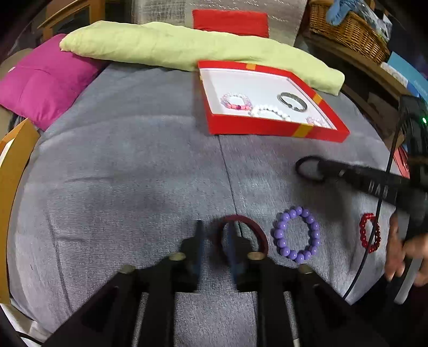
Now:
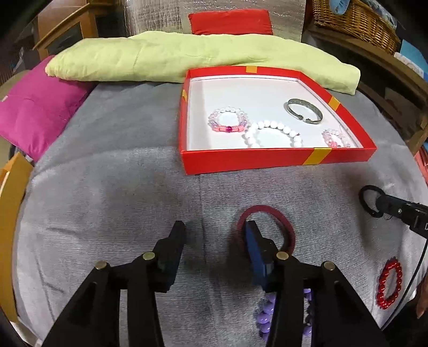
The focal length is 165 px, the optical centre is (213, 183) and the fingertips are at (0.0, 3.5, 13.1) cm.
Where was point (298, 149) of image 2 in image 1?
[290, 123]
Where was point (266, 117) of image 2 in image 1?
[265, 102]
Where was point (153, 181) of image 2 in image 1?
[181, 138]
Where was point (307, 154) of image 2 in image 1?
[296, 127]
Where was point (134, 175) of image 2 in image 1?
[164, 133]
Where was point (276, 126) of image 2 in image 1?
[272, 109]
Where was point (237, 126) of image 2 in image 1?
[244, 106]
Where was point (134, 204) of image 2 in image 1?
[168, 153]
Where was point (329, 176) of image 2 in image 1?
[311, 146]
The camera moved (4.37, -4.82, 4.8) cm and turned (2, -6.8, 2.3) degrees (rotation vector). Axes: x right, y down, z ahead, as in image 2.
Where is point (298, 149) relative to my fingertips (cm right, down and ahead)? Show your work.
Match in image 1: (290, 123)
Lens distortion: too large to triangulate
Depth ≈ 13.7 cm
Right of the camera ≈ 8.0 cm
Down from the camera ≈ -3.2 cm
From the fingertips = (right, down, depth) - fingertips = (8.0, -3.2, 13.7) - (0.0, 3.5, 13.1) = (8.0, -6.7, 0.6) cm
Is that point where the fingertips would close? no
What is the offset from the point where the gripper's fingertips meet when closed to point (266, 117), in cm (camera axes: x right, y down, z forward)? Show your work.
Match in image 1: (265, 102)
Lens distortion: too large to triangulate
Depth ≈ 20.5 cm
Right of the camera ≈ 7.3 cm
Down from the camera ≈ -9.2 cm
From the fingertips = (right, down, depth) - fingertips = (7.3, -9.2, 20.5) - (0.0, 3.5, 13.1) = (7.3, -12.7, 7.4) cm
Is that point where the fingertips would close? no
